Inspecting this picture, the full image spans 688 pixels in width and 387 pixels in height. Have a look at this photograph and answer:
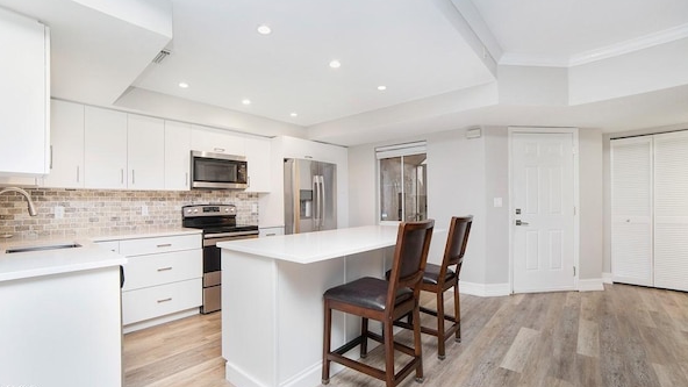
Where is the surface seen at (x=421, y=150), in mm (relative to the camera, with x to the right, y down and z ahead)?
(1083, -604, 4461)

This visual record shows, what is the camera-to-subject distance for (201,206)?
373 cm

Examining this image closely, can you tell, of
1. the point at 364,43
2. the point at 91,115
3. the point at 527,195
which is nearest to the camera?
the point at 364,43

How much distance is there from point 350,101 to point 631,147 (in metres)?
3.84

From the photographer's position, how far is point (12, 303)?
3.83 ft

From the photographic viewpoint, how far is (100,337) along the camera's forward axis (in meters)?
1.37

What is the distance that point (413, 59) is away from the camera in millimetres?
2471

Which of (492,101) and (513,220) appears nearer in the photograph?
(492,101)

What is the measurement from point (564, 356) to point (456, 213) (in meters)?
1.98

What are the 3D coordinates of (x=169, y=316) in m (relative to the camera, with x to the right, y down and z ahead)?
(-1.69, 1.19, 3.05)

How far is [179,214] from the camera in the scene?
3621mm

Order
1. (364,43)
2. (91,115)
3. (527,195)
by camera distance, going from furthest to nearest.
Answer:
(527,195), (91,115), (364,43)

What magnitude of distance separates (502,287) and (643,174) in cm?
242

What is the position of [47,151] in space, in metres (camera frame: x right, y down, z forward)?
(-1.40, -0.20, 1.48)

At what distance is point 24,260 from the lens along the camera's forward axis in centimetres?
135

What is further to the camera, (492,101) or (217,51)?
(492,101)

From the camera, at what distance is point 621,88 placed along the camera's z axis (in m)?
2.78

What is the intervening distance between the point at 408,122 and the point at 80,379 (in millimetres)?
3350

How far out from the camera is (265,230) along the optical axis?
155 inches

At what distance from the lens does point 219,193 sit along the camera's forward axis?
397 cm

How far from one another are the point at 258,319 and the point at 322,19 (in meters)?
1.82

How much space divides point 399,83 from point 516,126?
185 centimetres

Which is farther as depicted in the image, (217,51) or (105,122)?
(105,122)
